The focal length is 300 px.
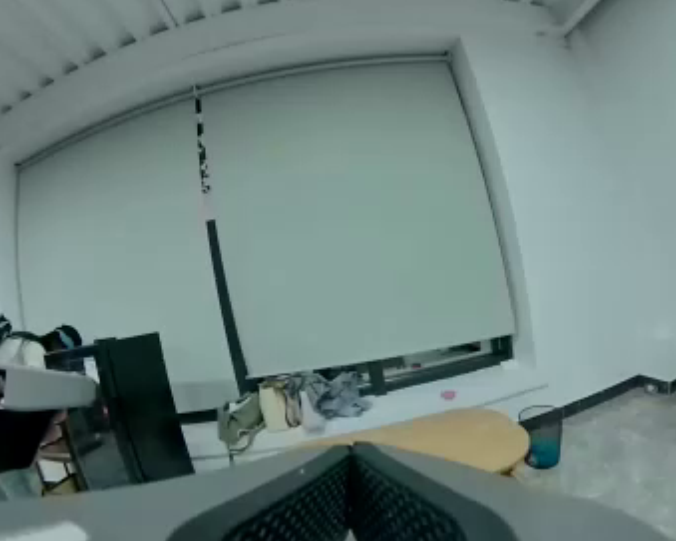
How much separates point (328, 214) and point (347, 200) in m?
0.141

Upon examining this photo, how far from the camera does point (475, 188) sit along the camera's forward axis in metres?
1.711

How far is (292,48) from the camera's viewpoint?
1612 mm

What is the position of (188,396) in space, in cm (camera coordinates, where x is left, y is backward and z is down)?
(93.3, -166.2, 76.1)

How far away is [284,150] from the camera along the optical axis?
1.749 m

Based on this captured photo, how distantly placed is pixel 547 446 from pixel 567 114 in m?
2.005

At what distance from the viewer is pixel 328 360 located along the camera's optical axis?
67.43 inches

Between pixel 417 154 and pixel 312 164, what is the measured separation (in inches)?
25.03

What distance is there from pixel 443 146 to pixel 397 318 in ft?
3.574

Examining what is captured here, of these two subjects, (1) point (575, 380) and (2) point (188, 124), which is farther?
(2) point (188, 124)

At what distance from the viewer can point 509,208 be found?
1.563 metres

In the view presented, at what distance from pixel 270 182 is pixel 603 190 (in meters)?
2.112

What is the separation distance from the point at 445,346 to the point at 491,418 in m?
0.658

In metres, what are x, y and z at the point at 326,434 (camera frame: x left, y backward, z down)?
(0.068, -1.404, 0.834)

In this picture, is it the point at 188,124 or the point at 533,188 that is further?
the point at 188,124

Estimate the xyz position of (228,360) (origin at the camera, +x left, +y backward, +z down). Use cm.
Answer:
(65.2, -167.6, 52.3)

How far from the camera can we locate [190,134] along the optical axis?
174.9 centimetres

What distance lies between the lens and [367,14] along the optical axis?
1548 mm

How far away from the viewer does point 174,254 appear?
67.24 inches

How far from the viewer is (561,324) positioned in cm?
149.0
